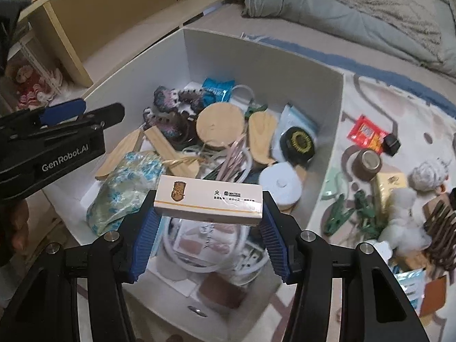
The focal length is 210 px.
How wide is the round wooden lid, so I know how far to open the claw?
I'd put it at 0.064 metres.

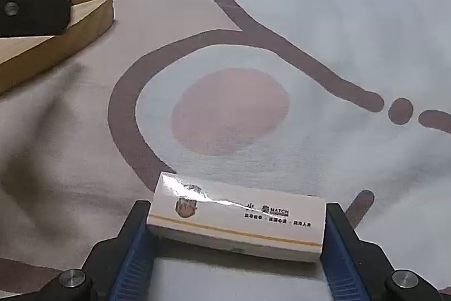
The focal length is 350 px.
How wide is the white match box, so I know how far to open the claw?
I'd put it at 0.020 metres.

